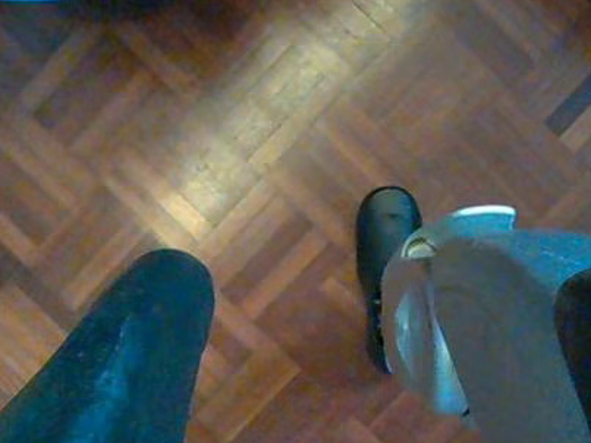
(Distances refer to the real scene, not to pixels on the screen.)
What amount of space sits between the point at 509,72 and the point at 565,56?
62mm

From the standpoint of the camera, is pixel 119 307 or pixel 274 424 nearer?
pixel 119 307

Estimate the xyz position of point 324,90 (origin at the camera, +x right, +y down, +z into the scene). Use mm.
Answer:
(31, -137, 628)

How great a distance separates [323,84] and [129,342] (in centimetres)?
58.3

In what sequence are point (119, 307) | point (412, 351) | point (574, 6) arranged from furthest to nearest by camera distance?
point (574, 6), point (412, 351), point (119, 307)

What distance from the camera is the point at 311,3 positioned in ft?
2.053

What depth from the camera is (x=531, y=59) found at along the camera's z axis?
0.615m

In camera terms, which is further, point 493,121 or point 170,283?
point 493,121

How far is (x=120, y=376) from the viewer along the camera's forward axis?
0.065m

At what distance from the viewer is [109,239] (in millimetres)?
646

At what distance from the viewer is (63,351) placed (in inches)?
2.70

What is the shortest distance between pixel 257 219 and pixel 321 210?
0.070 m

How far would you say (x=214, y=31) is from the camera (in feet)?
2.075

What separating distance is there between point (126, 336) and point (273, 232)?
0.565m

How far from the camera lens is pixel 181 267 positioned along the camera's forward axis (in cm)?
9.0

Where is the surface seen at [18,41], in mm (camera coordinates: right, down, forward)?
(-289, -186, 647)

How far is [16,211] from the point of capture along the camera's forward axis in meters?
0.652

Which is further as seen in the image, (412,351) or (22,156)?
(22,156)

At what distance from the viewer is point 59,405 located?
0.060 meters

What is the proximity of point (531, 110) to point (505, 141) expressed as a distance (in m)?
0.043

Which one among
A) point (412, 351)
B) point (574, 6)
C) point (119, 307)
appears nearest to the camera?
point (119, 307)

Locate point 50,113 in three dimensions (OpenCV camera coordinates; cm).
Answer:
(-25.8, -11.2, 64.7)

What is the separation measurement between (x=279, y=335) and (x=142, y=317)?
0.574 m
